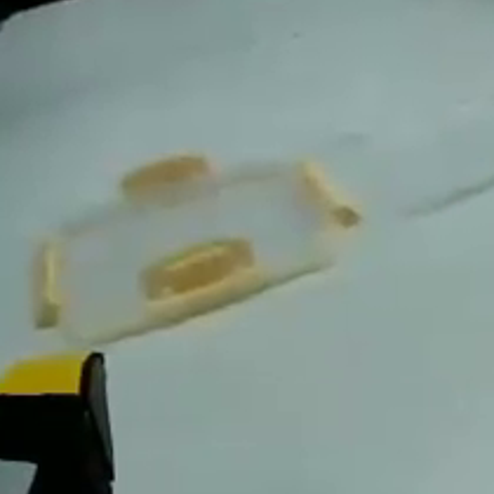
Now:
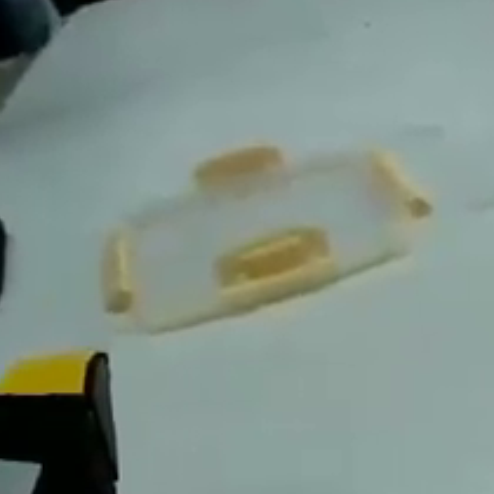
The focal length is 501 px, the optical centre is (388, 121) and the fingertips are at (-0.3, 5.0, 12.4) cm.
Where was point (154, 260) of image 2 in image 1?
[83, 271]
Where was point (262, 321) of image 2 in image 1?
[190, 332]
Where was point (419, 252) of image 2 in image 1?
[346, 262]
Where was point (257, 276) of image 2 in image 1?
[183, 289]
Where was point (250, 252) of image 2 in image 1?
[175, 264]
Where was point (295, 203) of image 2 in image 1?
[221, 213]
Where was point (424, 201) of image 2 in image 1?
[351, 210]
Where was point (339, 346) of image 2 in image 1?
[268, 359]
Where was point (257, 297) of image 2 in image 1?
[183, 310]
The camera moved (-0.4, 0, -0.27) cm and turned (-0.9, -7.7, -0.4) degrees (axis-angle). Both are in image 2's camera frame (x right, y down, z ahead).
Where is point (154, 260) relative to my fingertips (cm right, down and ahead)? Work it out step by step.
In image 1: (83, 271)
Lens distortion: too large to triangulate
Depth ≈ 27.8 cm
Right of the camera ≈ -14.5 cm
Down from the camera ≈ 8.6 cm
Offset = (right, down, depth) - fingertips = (-14.5, 8.6, 27.8) - (-0.3, 5.0, 12.4) = (-14.2, 3.6, 15.4) cm
Between the fingers? no
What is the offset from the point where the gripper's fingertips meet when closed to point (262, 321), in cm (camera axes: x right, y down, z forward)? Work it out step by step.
In image 1: (190, 332)
Lens distortion: too large to triangulate
Depth ≈ 23.8 cm
Right of the camera ≈ -6.5 cm
Down from the camera ≈ 10.3 cm
Offset = (right, down, depth) - fingertips = (-6.5, 10.3, 23.8) - (-0.3, 5.0, 12.4) = (-6.2, 5.3, 11.4) cm
Between the fingers? no
